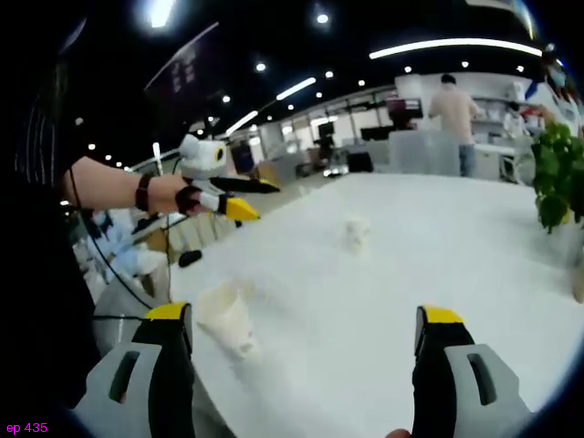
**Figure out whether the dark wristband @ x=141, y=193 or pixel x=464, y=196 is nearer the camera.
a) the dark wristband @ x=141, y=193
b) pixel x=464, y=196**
a

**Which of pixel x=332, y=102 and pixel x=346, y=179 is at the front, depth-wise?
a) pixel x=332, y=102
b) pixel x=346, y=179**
b

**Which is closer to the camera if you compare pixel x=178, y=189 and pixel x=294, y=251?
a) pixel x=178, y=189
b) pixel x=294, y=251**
a

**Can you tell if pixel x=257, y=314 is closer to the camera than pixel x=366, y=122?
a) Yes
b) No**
a

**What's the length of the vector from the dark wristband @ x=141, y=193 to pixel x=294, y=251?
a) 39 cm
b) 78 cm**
a

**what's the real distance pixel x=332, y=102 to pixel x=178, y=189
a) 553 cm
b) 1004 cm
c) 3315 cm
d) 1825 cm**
a

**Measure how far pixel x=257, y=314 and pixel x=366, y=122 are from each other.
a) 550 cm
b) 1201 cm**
a

